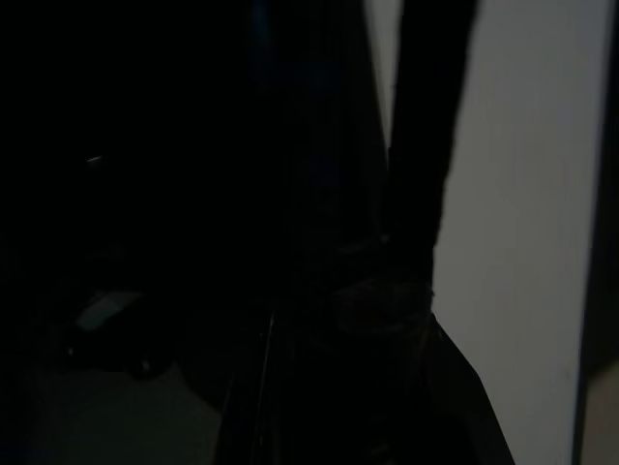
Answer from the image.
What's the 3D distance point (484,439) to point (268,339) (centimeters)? 4 centimeters.
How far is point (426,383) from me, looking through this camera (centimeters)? 7 centimeters.
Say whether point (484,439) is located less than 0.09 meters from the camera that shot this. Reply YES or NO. YES.
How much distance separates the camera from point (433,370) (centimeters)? 7 centimeters.
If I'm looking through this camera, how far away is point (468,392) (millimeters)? 73 millimeters.
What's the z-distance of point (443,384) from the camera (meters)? 0.07 meters.
